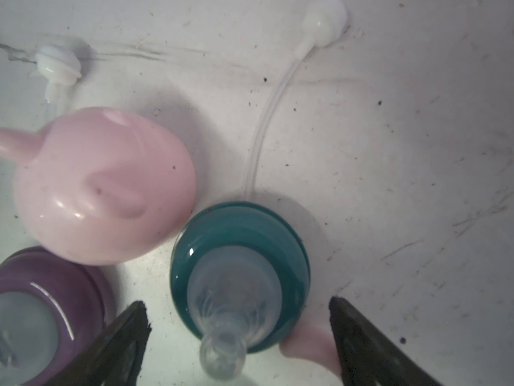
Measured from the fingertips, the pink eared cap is 0.070 metres away.
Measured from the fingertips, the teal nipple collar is 0.022 metres away.
